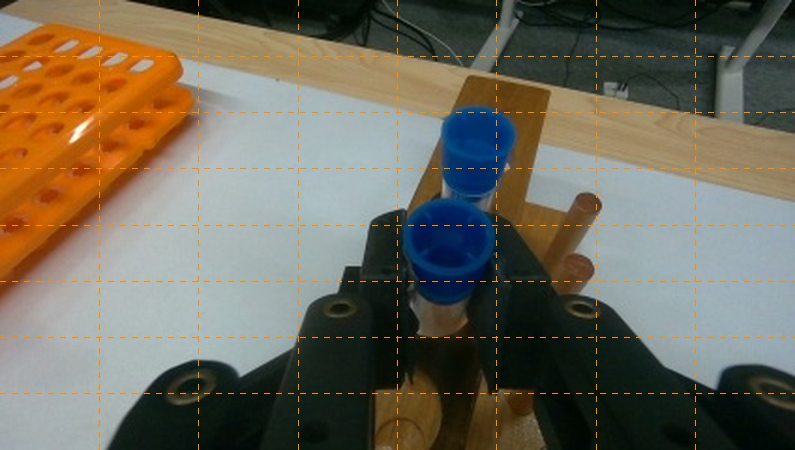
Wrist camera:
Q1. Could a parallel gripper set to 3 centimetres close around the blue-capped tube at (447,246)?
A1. Yes.

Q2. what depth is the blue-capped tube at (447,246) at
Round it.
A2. Approx. 9 centimetres.

